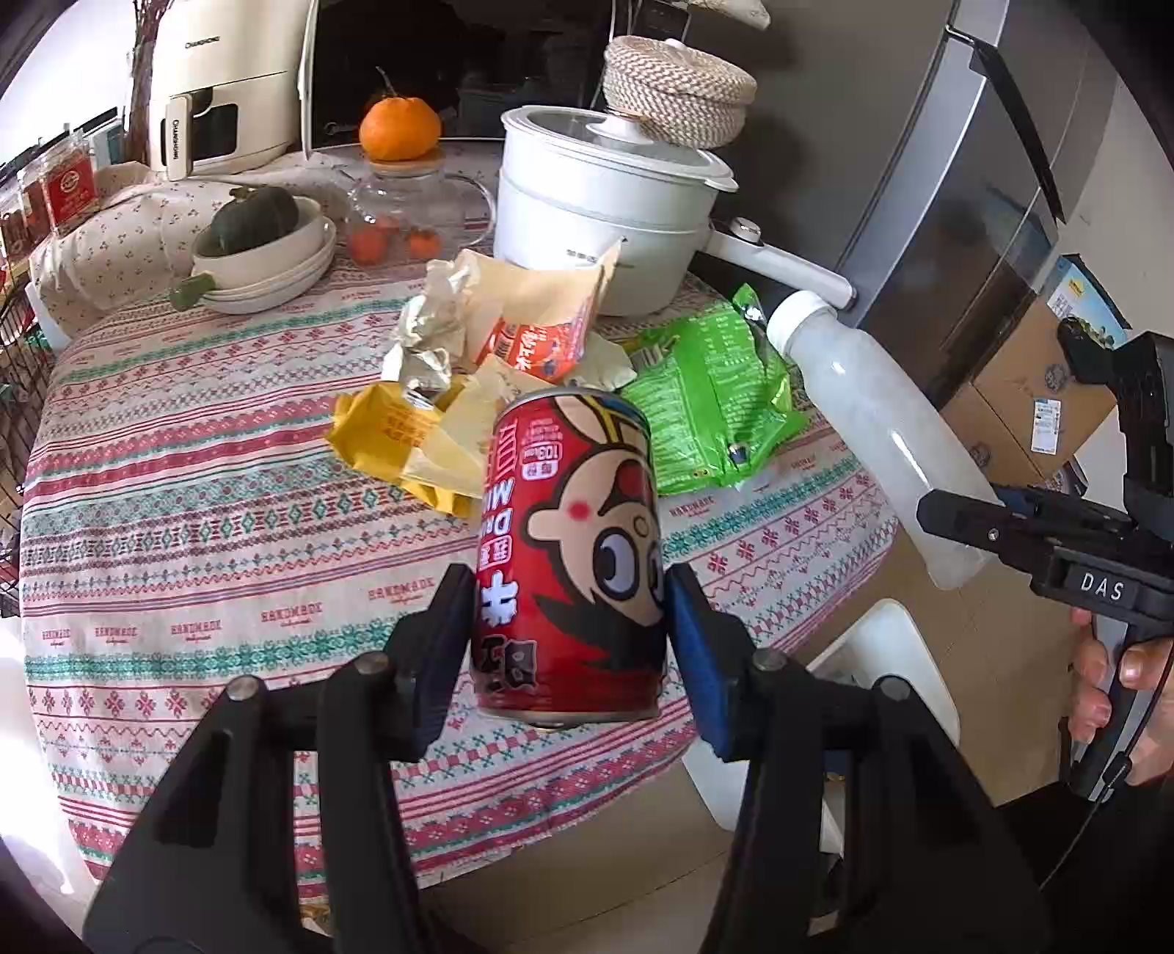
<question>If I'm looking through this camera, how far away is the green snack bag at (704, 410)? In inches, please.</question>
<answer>12.3 in</answer>
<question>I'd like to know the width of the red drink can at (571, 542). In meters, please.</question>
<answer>0.045 m</answer>
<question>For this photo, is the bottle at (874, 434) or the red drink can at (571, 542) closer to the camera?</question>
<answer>the red drink can</answer>
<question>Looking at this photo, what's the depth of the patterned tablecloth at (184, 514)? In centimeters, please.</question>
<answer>22.9 cm</answer>
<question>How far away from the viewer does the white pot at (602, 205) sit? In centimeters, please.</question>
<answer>33.2 cm</answer>
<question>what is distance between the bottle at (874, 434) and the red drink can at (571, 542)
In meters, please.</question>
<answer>0.160 m</answer>
